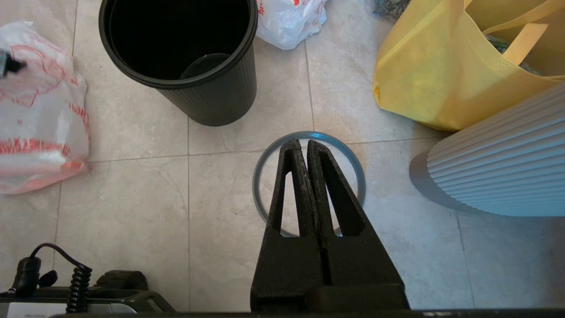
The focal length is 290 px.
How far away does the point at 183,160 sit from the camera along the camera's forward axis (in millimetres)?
675

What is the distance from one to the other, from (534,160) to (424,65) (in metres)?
0.264

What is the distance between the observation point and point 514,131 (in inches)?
14.69

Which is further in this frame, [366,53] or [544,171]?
[366,53]

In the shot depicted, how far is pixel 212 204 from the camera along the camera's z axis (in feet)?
2.144

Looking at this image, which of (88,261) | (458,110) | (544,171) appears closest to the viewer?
(544,171)

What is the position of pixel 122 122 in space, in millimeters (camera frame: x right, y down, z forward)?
(-393, -91, 697)

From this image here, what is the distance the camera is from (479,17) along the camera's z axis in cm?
57.3

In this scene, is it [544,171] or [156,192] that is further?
[156,192]

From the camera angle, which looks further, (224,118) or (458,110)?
(224,118)

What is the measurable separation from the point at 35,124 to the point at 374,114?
743 millimetres

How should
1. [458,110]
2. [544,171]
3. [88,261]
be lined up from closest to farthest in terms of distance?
[544,171] < [458,110] < [88,261]

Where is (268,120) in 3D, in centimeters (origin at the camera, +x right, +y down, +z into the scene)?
(-3.3, -9.3, 69.0)

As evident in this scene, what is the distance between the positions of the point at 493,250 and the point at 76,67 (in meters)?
1.102

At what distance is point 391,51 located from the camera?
23.61 inches

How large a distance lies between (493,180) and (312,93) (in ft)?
1.373

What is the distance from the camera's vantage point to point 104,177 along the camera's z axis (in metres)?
0.672

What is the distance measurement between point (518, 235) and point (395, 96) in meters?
0.421

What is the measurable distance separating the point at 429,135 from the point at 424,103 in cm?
13.5

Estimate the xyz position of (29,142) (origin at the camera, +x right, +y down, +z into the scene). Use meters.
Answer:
(-0.511, -0.034, 0.569)

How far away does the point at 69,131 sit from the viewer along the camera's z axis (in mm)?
643

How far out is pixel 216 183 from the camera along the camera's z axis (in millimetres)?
663

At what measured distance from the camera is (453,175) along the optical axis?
1.655 feet
